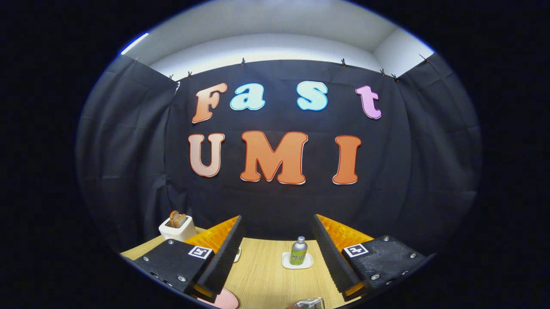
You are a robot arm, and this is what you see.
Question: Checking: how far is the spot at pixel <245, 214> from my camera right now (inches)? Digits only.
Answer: 30.2

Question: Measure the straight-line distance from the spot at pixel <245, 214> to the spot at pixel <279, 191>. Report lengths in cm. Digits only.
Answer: 27.4

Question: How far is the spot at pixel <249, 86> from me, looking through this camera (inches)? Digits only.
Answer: 29.9

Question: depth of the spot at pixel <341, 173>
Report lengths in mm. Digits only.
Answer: 709

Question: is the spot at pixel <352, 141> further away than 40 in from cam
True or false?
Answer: False.

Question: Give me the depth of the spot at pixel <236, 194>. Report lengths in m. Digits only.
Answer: 0.775

